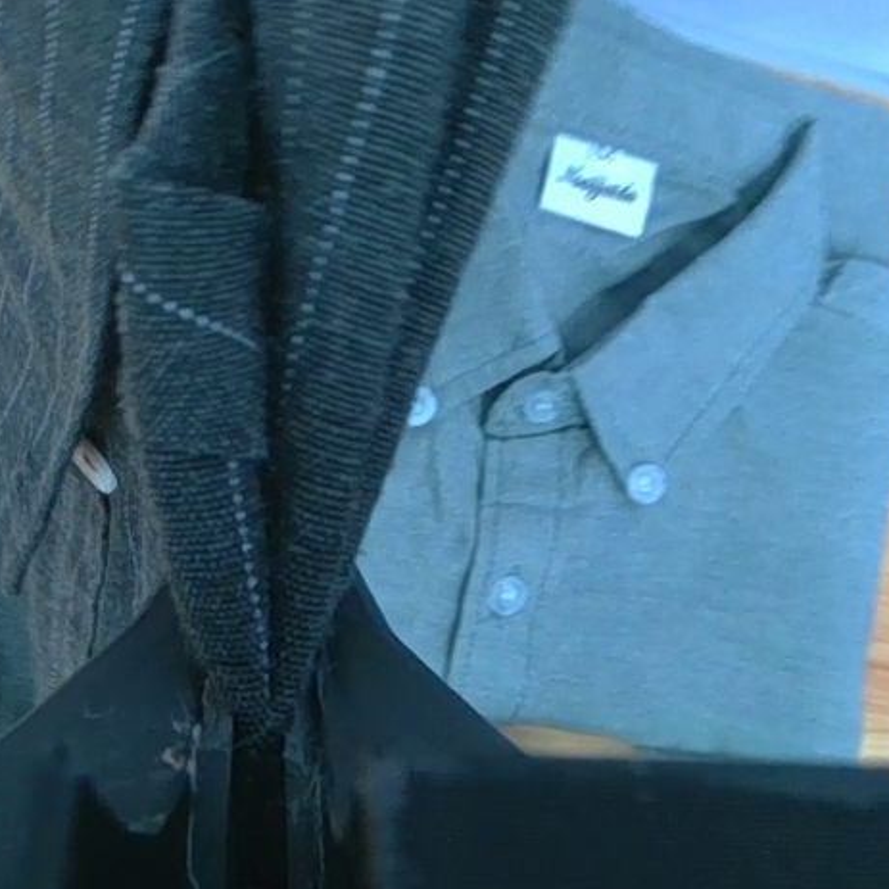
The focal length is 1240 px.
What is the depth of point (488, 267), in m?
0.359
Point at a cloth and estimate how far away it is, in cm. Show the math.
Pixel: (623, 550)
Edge pixels: (595, 730), (714, 55)
Span in the image = √((714 − 595)² + (730 − 55)²) = 685 px
Real span ≈ 21.4 cm
Depth = focal length × real span / span in the image = 1240 × 21.4 / 685 = 38.7 cm
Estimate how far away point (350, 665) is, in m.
0.097
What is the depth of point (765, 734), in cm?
39.1
